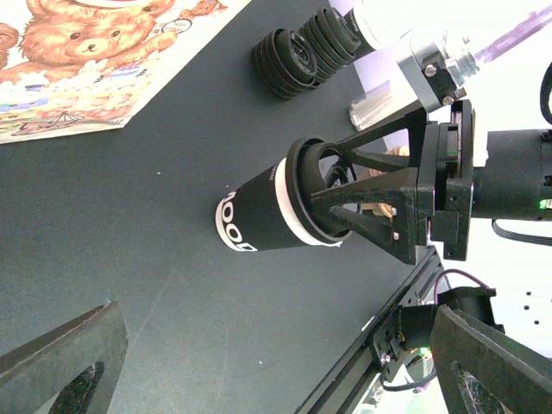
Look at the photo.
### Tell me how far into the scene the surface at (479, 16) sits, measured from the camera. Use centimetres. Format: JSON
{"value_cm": 65.0}

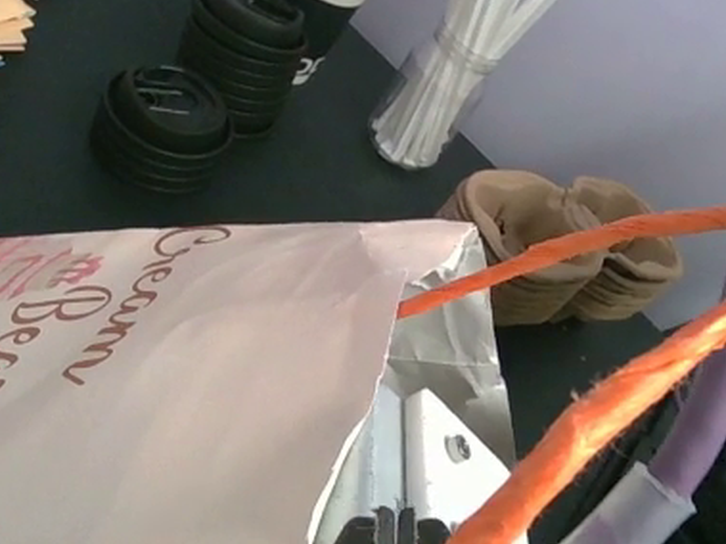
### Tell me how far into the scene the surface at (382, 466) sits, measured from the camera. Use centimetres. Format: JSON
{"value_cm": 13.1}

